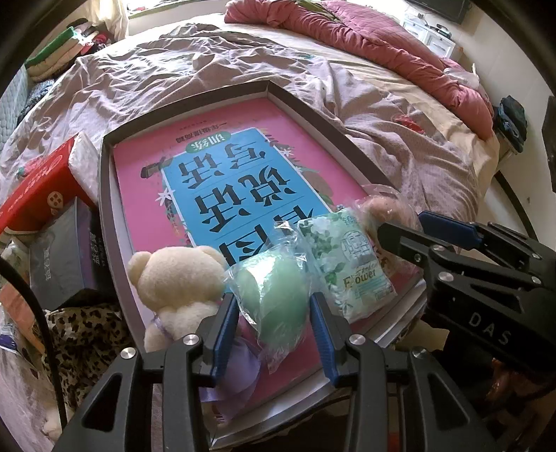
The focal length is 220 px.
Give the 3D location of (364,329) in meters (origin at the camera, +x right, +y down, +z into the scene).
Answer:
(0.063, 0.074, 0.135)

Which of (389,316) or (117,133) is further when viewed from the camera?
(117,133)

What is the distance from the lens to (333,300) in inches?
4.89

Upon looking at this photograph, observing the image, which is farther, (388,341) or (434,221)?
(434,221)

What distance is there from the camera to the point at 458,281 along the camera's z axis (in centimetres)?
5.9

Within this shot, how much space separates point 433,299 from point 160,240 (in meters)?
0.18

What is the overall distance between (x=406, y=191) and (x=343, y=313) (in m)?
0.17

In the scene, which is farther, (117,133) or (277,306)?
(117,133)

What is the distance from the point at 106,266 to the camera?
0.373 feet

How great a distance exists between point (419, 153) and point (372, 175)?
15.0 cm

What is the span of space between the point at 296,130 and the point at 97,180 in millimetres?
216

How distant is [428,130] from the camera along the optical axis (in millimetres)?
285

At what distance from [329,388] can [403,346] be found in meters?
0.14

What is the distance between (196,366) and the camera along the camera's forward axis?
2.45 inches

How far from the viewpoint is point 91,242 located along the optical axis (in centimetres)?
10.7

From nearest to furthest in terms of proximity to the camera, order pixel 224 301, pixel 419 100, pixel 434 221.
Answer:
pixel 224 301 < pixel 434 221 < pixel 419 100

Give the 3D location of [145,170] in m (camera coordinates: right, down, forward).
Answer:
(-0.134, -0.060, 0.186)

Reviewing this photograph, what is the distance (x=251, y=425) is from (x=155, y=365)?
0.07 meters

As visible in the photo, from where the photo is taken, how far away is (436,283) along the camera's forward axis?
0.213 ft

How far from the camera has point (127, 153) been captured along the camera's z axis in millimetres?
191

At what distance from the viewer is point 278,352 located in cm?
10.7

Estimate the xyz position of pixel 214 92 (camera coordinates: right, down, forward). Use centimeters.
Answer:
(-7.8, -16.9, 22.7)

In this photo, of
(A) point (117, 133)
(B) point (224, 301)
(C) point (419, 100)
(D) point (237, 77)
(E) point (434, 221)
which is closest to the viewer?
(B) point (224, 301)
